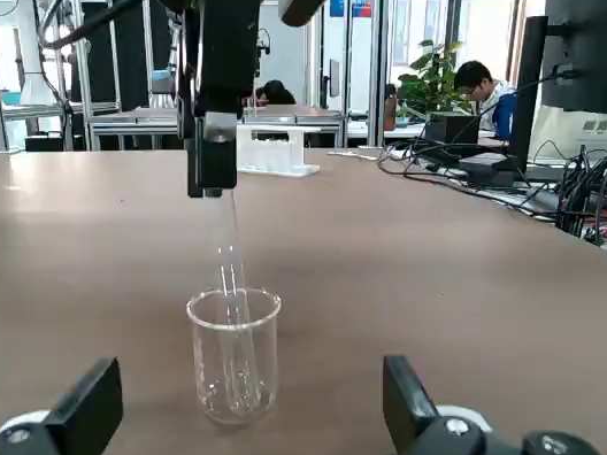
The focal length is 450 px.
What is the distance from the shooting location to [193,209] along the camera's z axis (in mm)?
658

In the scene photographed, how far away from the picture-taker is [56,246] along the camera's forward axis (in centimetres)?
48.9

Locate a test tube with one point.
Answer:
(227, 245)

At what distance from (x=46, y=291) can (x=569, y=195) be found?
623 millimetres

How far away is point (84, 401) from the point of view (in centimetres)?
11.5

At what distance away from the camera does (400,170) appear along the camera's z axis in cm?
102.5

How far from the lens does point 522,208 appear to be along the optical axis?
26.50 inches

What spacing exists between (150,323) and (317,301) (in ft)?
0.44

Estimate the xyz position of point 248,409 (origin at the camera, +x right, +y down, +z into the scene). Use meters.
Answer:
(-0.029, 0.097, 0.238)

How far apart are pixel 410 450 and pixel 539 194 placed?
2.292 ft

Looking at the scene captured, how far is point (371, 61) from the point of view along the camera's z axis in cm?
135.1

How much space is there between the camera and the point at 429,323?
339 millimetres

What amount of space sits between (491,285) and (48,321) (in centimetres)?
37.1

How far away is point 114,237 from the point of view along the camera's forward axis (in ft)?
1.72

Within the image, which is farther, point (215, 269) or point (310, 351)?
point (215, 269)

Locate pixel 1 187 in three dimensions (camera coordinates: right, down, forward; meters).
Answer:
(-0.565, -0.074, 0.796)

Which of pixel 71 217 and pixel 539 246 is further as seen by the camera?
pixel 71 217

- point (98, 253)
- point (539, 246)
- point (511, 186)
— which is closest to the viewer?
point (98, 253)
